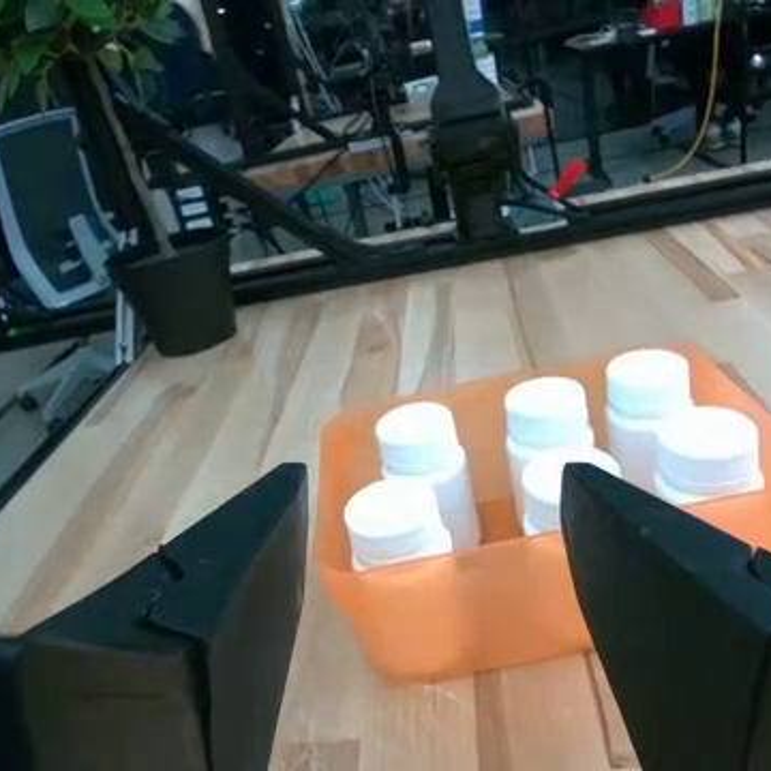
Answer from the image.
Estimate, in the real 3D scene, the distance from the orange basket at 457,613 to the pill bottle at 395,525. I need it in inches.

1.5

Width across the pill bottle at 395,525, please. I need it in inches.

1.4

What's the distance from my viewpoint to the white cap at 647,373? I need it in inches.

10.8

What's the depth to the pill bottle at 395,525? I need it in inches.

10.0

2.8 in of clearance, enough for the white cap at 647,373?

Yes.

